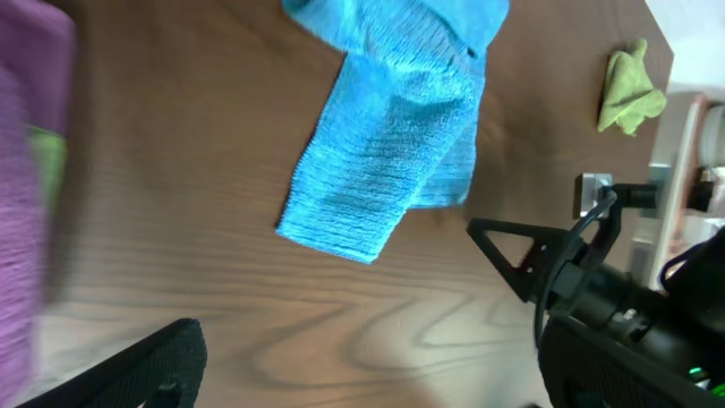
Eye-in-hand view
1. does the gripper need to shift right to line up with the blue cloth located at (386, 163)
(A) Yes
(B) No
(A)
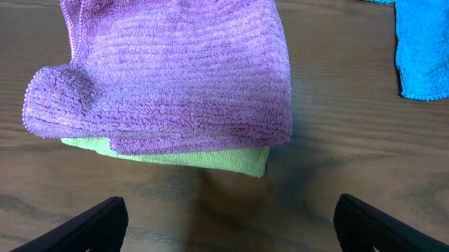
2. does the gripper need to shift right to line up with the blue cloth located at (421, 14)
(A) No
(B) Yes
(B)
